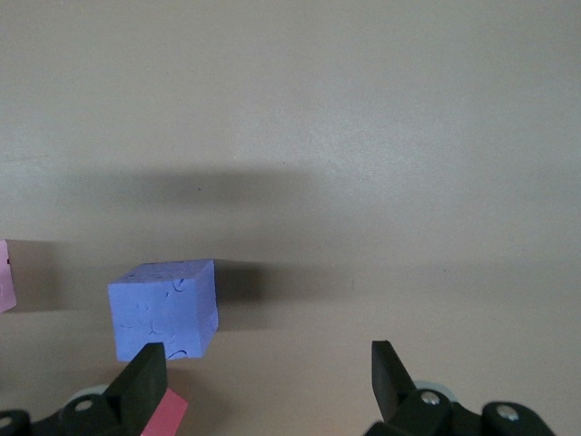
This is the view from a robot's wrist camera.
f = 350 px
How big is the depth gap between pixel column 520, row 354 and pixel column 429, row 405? I'd say 8.6 in.
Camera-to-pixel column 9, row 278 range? The depth is 11.8 in.
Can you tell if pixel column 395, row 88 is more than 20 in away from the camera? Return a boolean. false
